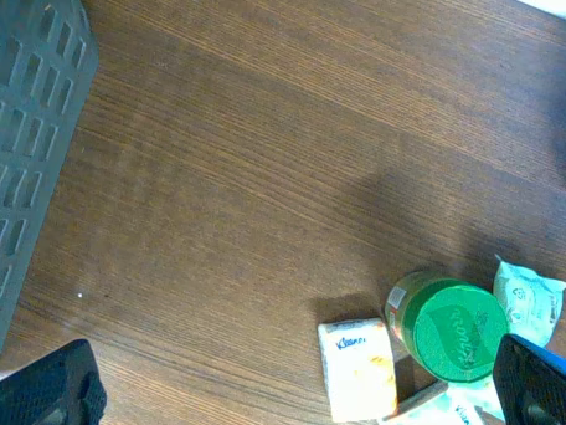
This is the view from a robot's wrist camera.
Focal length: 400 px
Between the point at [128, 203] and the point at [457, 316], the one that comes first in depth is the point at [457, 316].
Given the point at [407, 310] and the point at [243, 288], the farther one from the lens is the point at [243, 288].
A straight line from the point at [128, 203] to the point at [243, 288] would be 12.5 centimeters long.
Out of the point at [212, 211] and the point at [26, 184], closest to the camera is the point at [26, 184].
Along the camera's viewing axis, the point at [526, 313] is 29.7 centimeters out.
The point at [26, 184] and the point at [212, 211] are 13.9 centimeters apart.
